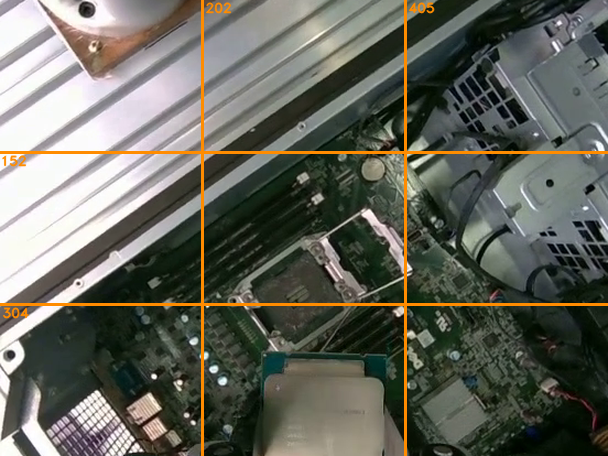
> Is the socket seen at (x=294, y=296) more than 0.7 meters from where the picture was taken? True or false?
False
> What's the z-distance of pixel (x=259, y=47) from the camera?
0.397 meters
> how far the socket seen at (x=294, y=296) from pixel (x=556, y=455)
0.239 meters
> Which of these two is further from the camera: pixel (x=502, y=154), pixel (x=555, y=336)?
Pixel (x=555, y=336)
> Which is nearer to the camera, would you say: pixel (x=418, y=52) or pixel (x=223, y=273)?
Pixel (x=418, y=52)
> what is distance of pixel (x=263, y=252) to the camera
0.368 meters
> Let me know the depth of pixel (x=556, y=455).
0.332 meters
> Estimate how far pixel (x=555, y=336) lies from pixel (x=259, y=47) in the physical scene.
0.362 meters
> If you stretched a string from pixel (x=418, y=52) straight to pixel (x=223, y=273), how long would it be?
0.227 meters
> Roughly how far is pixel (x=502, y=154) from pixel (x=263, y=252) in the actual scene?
0.197 meters
